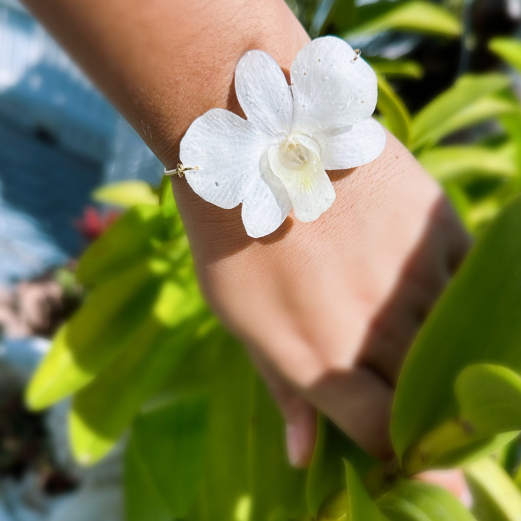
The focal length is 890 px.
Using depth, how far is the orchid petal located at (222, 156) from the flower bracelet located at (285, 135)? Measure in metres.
~0.022 metres

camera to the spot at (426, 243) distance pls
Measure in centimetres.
~31.9 centimetres

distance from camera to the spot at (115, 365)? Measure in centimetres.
~37.7 centimetres

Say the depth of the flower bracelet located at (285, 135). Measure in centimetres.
~26.8 centimetres

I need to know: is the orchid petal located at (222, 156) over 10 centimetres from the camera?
Yes

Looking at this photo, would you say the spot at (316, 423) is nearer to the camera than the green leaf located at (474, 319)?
No

